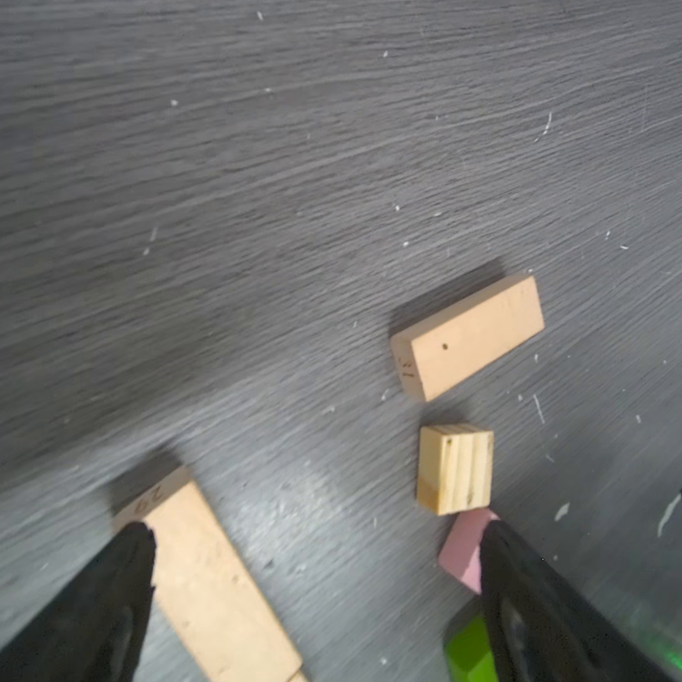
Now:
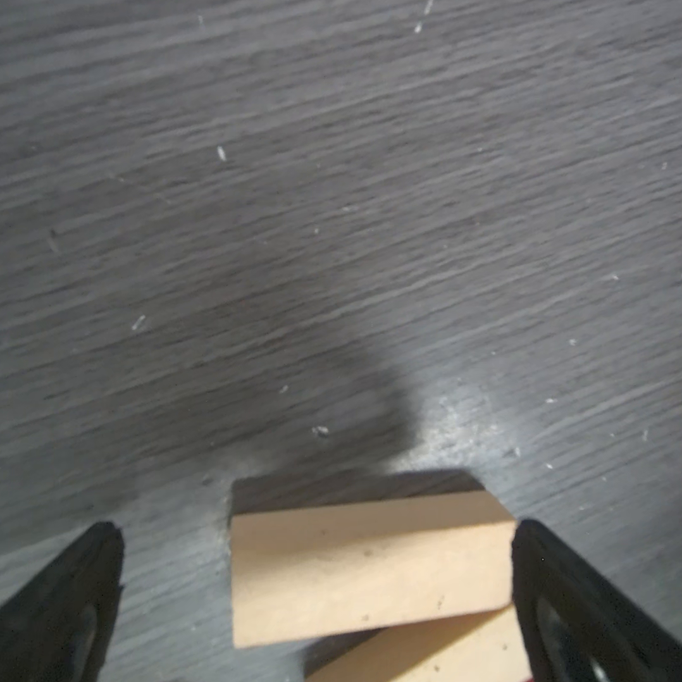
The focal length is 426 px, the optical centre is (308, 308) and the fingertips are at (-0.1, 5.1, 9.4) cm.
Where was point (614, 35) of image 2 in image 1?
[304, 241]
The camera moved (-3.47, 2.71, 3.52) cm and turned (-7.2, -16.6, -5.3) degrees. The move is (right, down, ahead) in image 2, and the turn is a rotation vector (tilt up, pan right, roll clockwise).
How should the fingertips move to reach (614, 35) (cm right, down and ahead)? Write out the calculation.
Match in image 1: (304, 241)
Lens distortion: small
Without the rotation = (304, 241) rotated by (7.2, 16.6, 5.3) degrees = (442, 186)
Shift in x = 442 - 614 = -172 px
Pixels from centre = 442 - 308 = 134 px
Depth = (focal length * move right - pixels from centre * move ahead) / shift = (426 * (-3.47) - 134 * 3.52) / (-172) = (-1478.22 - 471.68) / (-172) = -1949.9 / (-172) = 11.3 cm
Right of the camera ≈ 8.1 cm
Down from the camera ≈ -6.8 cm
From the fingertips = (right, down, depth) - fingertips = (8.1, -6.8, 11.3) - (-0.1, 5.1, 9.4) = (8.2, -11.9, 1.9) cm
Between the fingers? no
